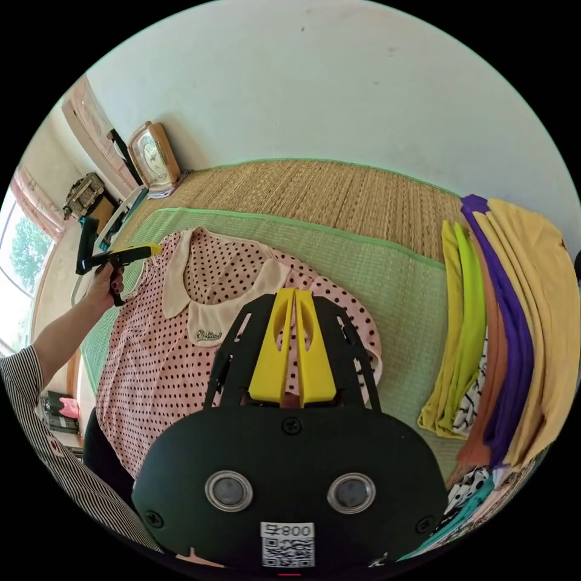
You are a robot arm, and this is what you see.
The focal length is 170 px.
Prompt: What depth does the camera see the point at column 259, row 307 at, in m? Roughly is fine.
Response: 0.10 m

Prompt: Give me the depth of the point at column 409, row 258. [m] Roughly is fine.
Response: 0.22 m

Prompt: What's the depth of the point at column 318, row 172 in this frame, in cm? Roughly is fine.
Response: 33 cm

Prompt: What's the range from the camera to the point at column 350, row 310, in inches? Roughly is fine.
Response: 8 in

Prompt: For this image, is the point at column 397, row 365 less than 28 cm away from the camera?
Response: yep

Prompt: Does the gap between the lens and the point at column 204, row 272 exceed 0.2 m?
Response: yep

